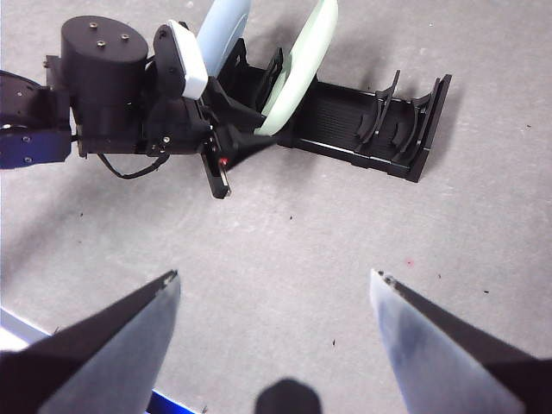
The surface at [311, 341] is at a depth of 45cm.
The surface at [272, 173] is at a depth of 55cm.
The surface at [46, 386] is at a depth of 6cm.
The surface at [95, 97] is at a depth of 32cm.
